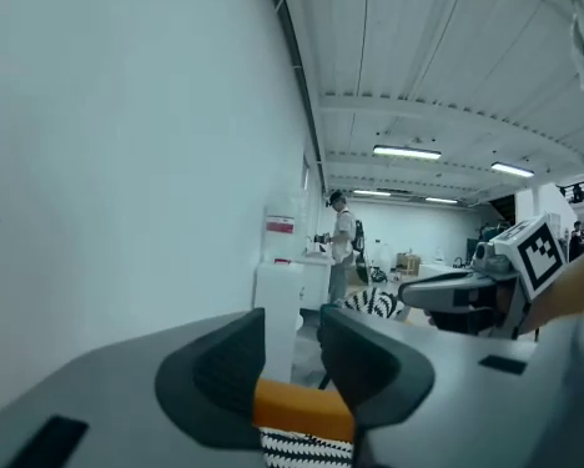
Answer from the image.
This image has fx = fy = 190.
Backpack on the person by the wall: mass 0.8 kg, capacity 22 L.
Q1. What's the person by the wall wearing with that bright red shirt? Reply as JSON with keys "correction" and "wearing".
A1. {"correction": "the shirt is white or pale, not bright red", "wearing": "a cap and a backpack"}

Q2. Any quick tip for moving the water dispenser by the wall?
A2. Keep it upright, take bottle off first

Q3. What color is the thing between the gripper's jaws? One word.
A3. Orange

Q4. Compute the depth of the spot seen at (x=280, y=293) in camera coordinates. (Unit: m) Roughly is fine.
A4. 1.2m

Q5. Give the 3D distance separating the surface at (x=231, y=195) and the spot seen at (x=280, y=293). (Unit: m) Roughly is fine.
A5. 0.7m

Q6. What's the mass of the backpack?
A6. The backpack's mass is 0.8 kg.

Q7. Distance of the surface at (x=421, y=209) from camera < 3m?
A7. no

